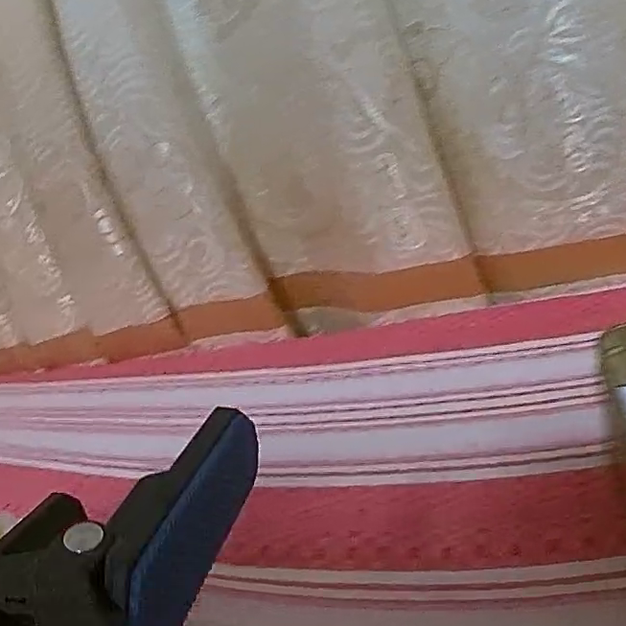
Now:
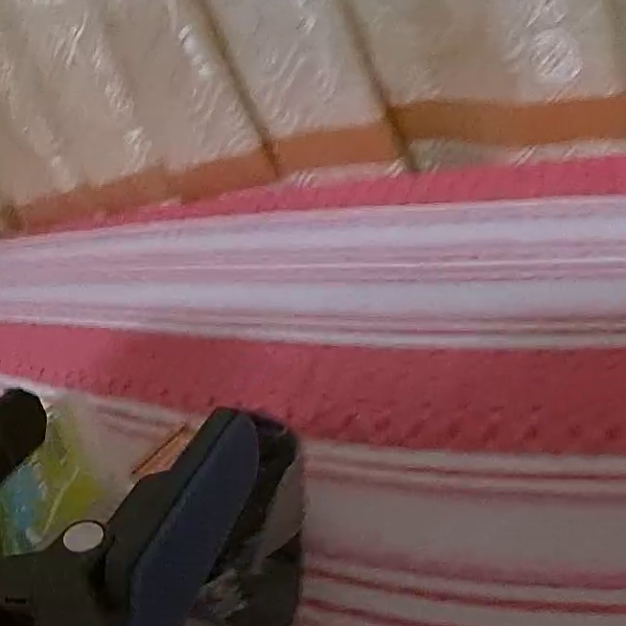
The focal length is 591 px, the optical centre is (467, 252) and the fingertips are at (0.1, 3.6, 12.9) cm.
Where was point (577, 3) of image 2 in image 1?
[416, 180]
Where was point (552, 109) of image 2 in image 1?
[405, 276]
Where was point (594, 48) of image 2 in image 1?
[436, 218]
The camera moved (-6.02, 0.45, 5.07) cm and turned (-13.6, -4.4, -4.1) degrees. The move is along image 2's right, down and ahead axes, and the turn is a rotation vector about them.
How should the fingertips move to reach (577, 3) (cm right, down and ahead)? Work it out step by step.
Same point in image 1: (416, 180)
Lens distortion: too large to triangulate
Depth ~ 31.2 cm
Right of the camera ~ 6.3 cm
Down from the camera ~ -14.2 cm
From the fingertips = (right, down, depth) - fingertips = (6.3, -14.2, 31.2) - (0.1, 3.6, 12.9) = (6.2, -17.8, 18.3) cm
If I closed now, would that point be between the fingertips? no
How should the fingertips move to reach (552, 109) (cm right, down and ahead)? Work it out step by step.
Same point in image 1: (405, 276)
Lens distortion: small
Corrected for the turn = (405, 276) rotated by (13.6, 4.4, 4.1) degrees = (454, 132)
Disparity in x = 454 - 552 = -98 px
Pixels from centre = 454 - 467 = -13 px
Depth = (focal length * move right - pixels from centre * move ahead) / disparity = (591 * (-6.02) - (-13) * 5.07) / (-98) = (-3557.82 - (-65.91)) / (-98) = -3491.91 / (-98) = 35.6 cm
Right of the camera ~ 5.3 cm
Down from the camera ~ -8.8 cm
From the fingertips = (right, down, depth) - fingertips = (5.3, -8.8, 35.6) - (0.1, 3.6, 12.9) = (5.2, -12.4, 22.7) cm
If I closed now, would that point be between the fingertips? no
